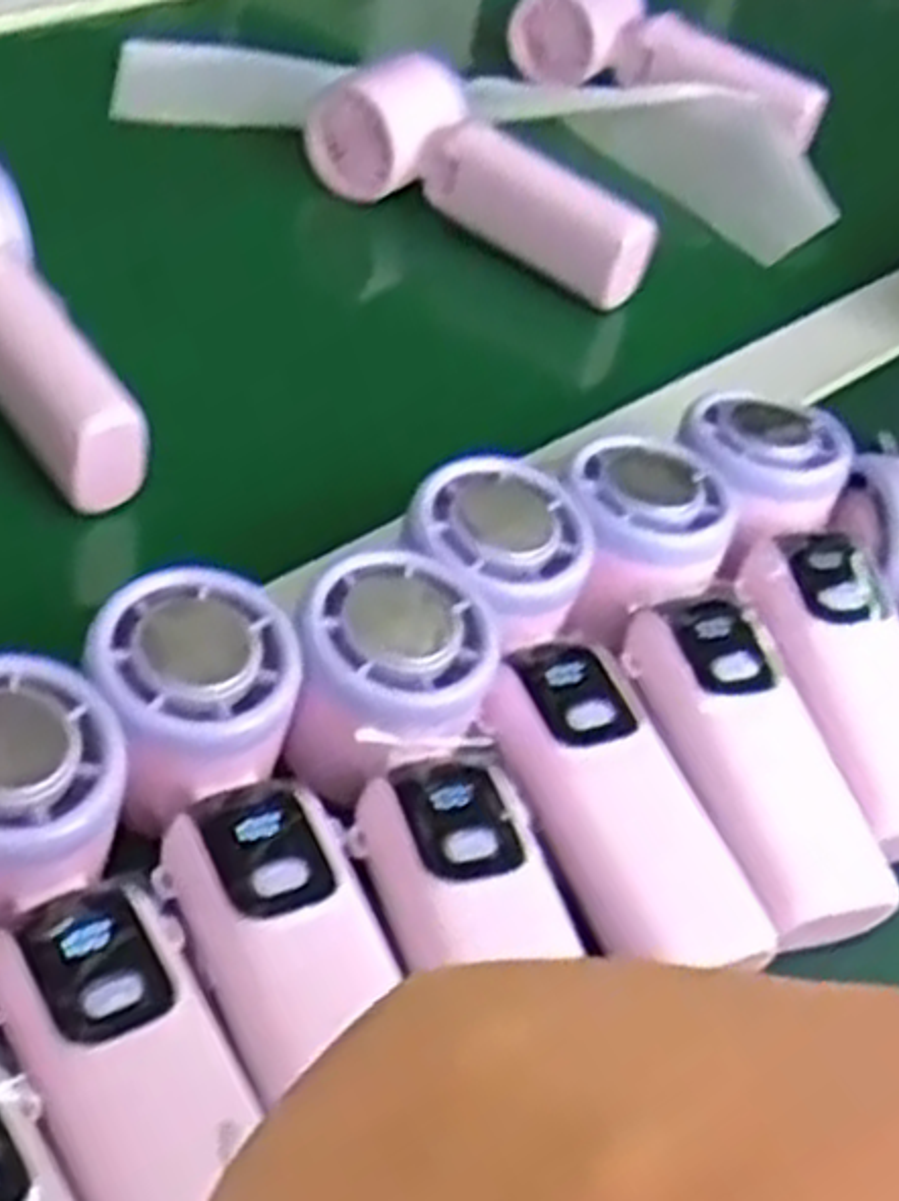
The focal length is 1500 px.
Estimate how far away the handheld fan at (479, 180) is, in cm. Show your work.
Edge pixels: (316, 97), (655, 244)
True size ~ 16.6 cm
Size in the image = sqrt((655 - 316)**2 + (244 - 97)**2) = 369 px
Depth = focal length * true size / size in the image = 1500 * 16.6 / 369 = 67.5 cm
